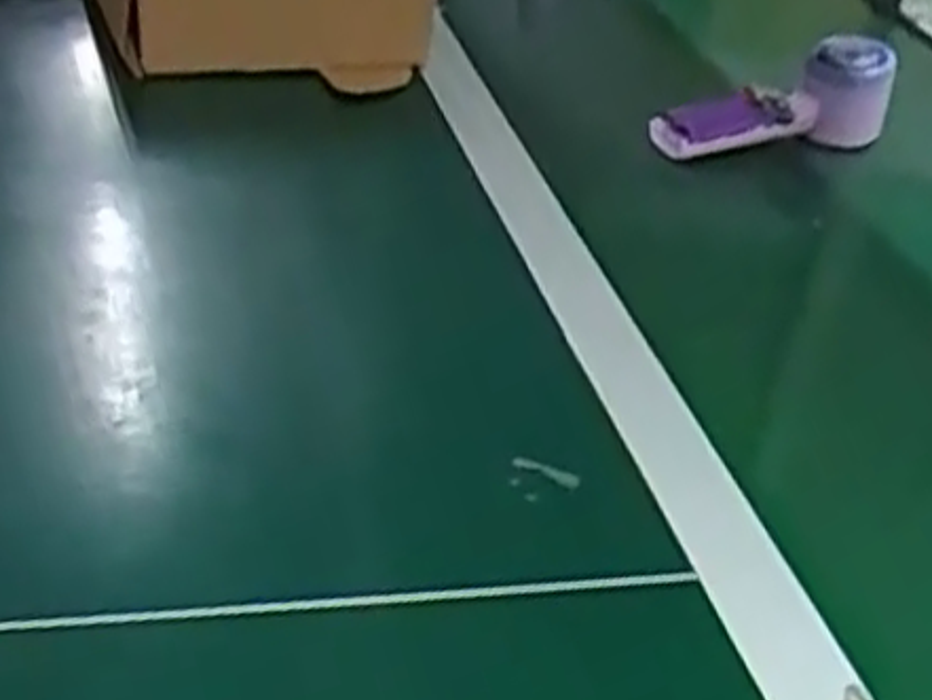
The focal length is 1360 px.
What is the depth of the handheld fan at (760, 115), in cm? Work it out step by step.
Opposite edges: (649, 119), (889, 102)
Actual size ~ 15.5 cm
Size in the image = sqrt((889 - 649)**2 + (119 - 102)**2) = 241 px
Distance = focal length * actual size / size in the image = 1360 * 15.5 / 241 = 87.5 cm
